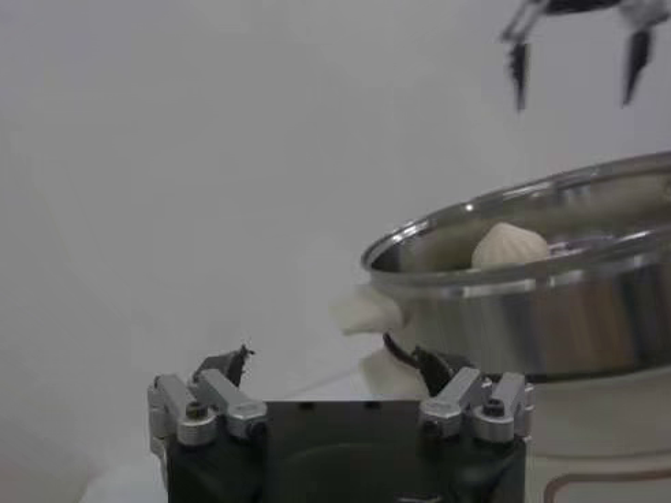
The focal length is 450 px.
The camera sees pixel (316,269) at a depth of 0.676 meters.
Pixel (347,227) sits 0.681 meters from the camera.
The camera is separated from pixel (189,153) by 0.603 meters.
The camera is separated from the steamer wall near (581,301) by 0.261 meters.
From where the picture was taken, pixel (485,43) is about 0.697 meters away.
